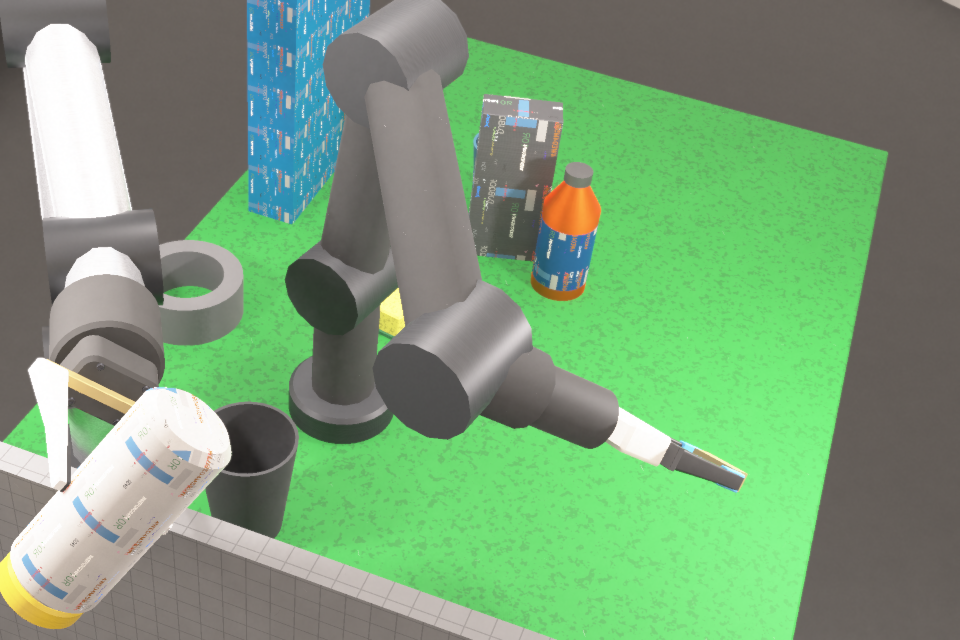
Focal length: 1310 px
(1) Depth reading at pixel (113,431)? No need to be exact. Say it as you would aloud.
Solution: seventy-three centimetres
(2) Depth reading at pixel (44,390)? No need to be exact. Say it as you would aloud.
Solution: seventy-nine centimetres
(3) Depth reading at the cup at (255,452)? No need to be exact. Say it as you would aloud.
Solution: one hundred seventeen centimetres
